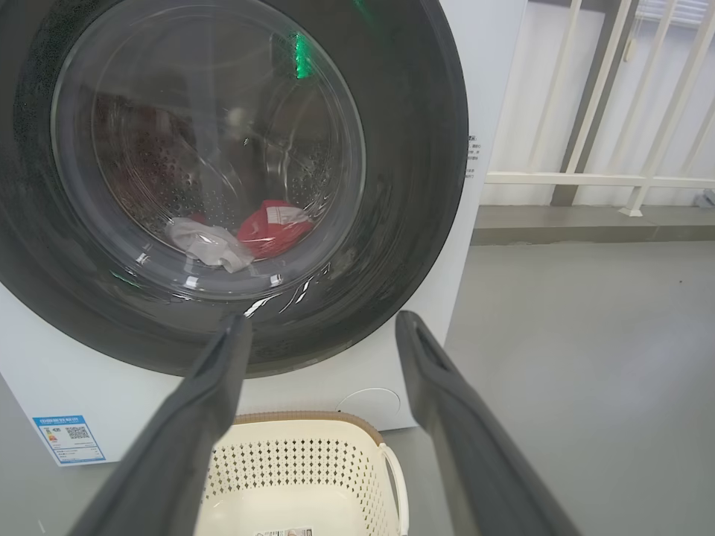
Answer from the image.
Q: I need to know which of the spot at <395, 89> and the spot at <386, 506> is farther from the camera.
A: The spot at <386, 506>.
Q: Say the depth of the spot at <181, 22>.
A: About 31.9 cm.
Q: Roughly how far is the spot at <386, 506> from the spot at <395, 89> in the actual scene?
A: About 48.8 cm.
